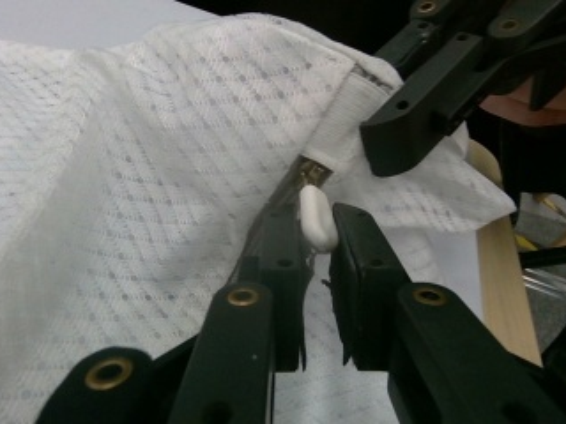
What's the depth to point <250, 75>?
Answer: 0.100 m
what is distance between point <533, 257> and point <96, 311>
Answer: 1.290 m
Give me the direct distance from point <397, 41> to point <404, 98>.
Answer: 0.045 m
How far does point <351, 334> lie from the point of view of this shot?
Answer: 0.073 m
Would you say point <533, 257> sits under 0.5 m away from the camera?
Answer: no
